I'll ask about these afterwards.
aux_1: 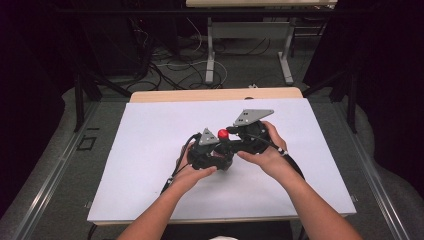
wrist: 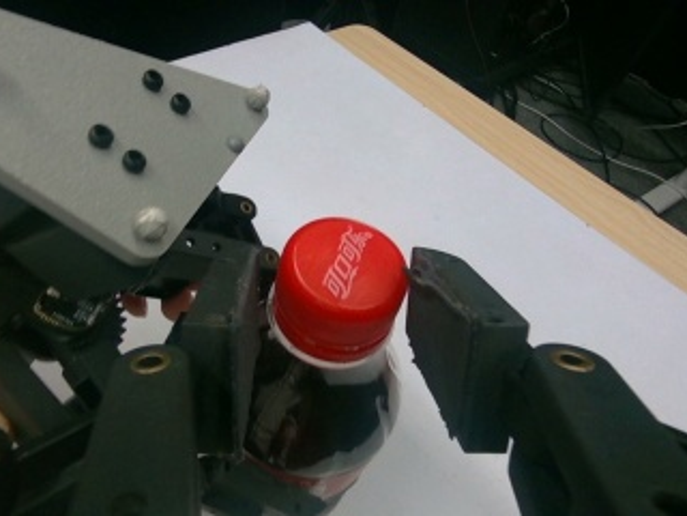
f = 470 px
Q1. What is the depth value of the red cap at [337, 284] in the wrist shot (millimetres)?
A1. It's about 103 mm away.

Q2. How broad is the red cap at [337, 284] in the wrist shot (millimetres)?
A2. Just about 29 mm.

